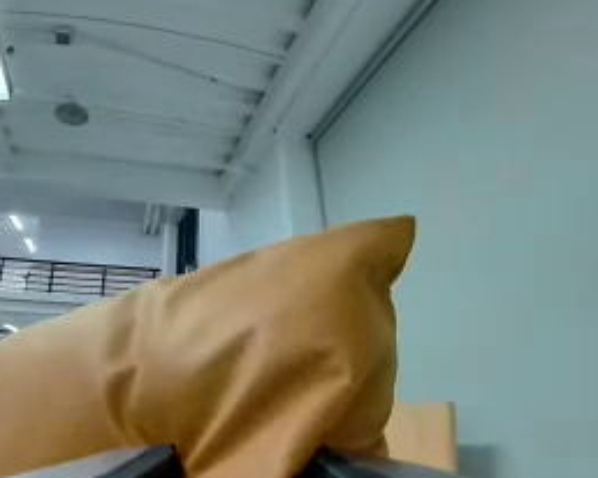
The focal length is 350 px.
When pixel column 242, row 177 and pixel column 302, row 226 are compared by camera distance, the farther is pixel column 242, row 177.
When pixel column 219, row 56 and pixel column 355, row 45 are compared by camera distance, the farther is pixel column 219, row 56.
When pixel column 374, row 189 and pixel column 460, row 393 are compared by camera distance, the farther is pixel column 374, row 189.
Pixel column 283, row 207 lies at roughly 2.1 m from the camera.
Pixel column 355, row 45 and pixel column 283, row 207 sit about 1.0 m from each other.
